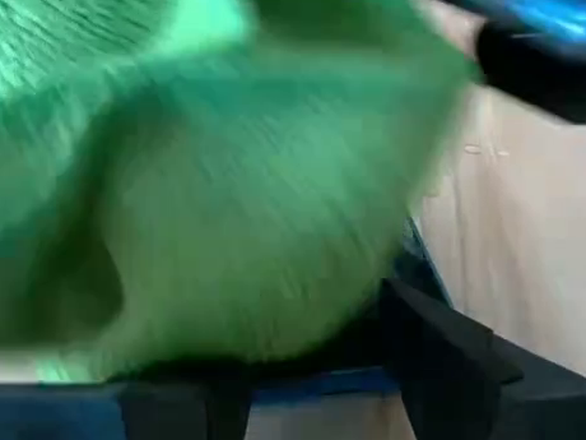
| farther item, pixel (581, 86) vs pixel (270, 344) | pixel (581, 86) |
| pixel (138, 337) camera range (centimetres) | 6.4 |
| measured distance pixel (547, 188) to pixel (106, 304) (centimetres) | 16.4 |
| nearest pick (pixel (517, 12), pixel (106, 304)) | pixel (106, 304) |
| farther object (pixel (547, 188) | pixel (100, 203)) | pixel (547, 188) |
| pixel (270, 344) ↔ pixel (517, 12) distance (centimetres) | 9.5 |
